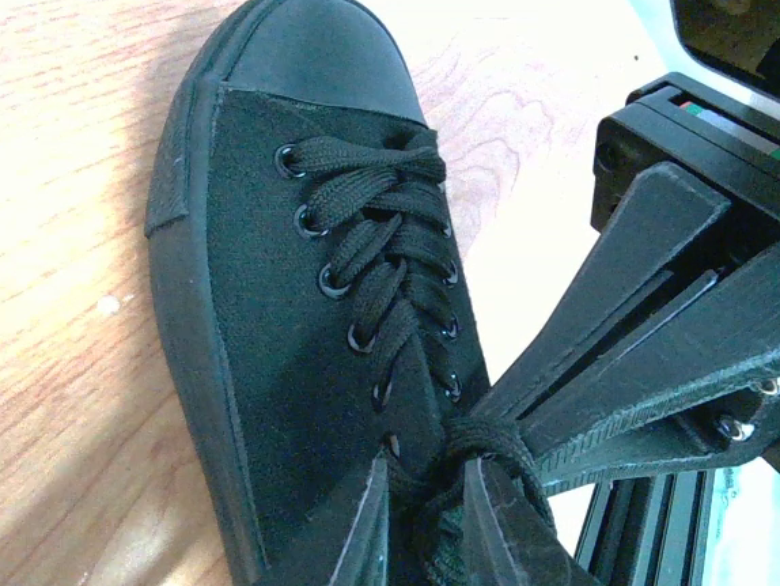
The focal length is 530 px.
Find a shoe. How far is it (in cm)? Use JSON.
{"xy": [313, 310], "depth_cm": 12.9}
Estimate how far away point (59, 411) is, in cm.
12.0
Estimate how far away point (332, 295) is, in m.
0.131
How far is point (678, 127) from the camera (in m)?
0.119
